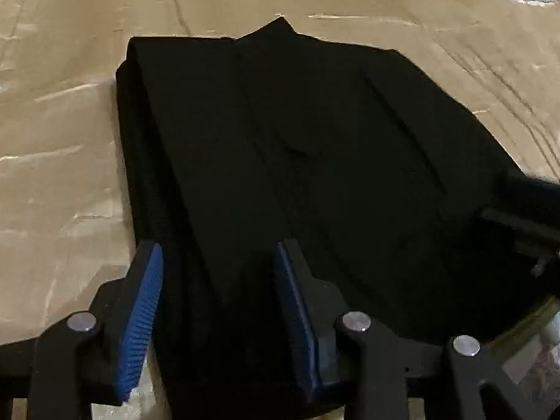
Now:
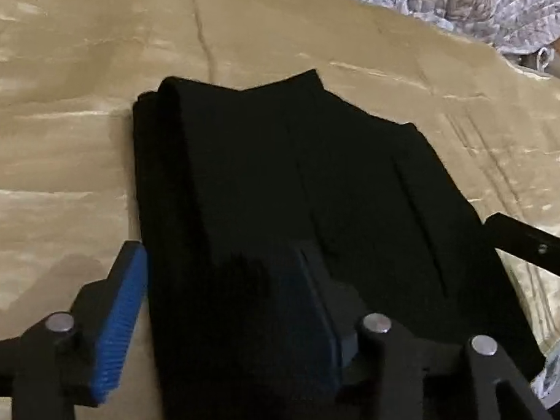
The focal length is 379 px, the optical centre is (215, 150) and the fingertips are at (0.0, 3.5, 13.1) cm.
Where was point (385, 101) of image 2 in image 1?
[367, 37]
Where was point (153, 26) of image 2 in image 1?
[134, 17]
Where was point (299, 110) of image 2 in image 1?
[267, 52]
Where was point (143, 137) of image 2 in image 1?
[122, 95]
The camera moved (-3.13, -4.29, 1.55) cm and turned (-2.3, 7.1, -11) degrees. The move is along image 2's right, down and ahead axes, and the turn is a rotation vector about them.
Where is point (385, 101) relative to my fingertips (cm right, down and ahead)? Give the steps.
Match in image 1: (367, 37)
Lens distortion: large, but it mostly cancels out here
Corrected for the turn = (367, 37) rotated by (2.3, -7.1, 11) degrees = (336, 51)
Shift in y = 51 − 101 = -50 px
Pixels from centre = 51 − 150 = -99 px
Depth = (focal length × move down − pixels from centre × move ahead) / shift = (379 × (-4.29) − (-99) × 1.55) / (-50) = (-1625.91 − (-153.45)) / (-50) = -1472.46 / (-50) = 29.4 cm
Right of the camera ≈ 14.4 cm
Down from the camera ≈ -4.2 cm
From the fingertips = (right, down, depth) − fingertips = (14.4, -4.2, 29.4) − (0.0, 3.5, 13.1) = (14.4, -7.7, 16.3) cm
Would closing now pinch that exact spot? no
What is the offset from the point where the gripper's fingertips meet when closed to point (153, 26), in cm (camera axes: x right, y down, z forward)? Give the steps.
Match in image 1: (134, 17)
Lens distortion: too large to triangulate
Estimated depth ≈ 25.7 cm
Right of the camera ≈ -4.4 cm
Down from the camera ≈ -8.8 cm
From the fingertips = (right, down, depth) − fingertips = (-4.4, -8.8, 25.7) − (0.0, 3.5, 13.1) = (-4.4, -12.3, 12.6) cm
Would closing now pinch that exact spot? no
